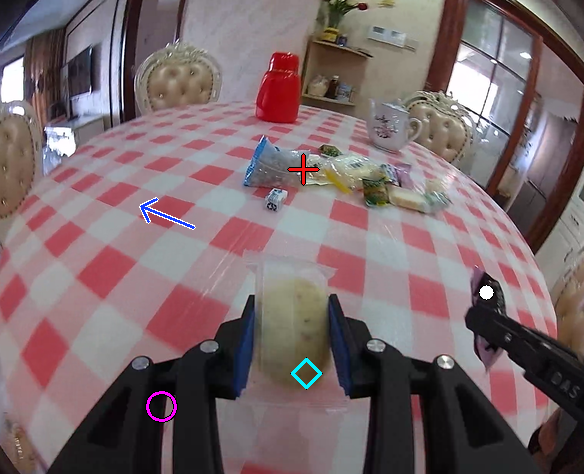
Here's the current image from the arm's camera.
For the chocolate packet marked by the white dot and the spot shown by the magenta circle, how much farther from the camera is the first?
Depth difference is 0.066 metres.
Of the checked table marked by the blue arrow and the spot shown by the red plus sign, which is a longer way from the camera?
My answer is the spot shown by the red plus sign.
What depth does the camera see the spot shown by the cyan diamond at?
0.100 metres from the camera.
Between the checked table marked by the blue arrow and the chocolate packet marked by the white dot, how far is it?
~0.379 metres
